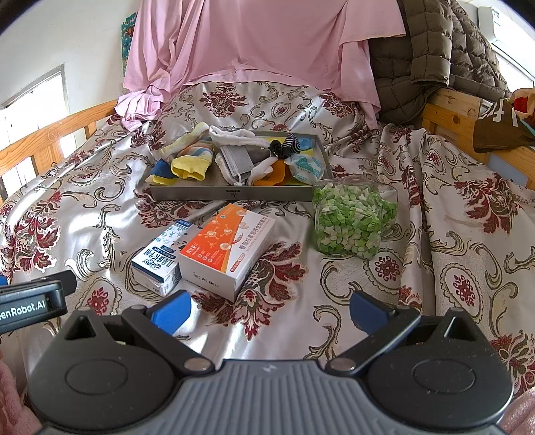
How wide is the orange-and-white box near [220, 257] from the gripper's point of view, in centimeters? 8.2 centimeters
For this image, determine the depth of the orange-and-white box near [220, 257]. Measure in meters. 0.281 meters
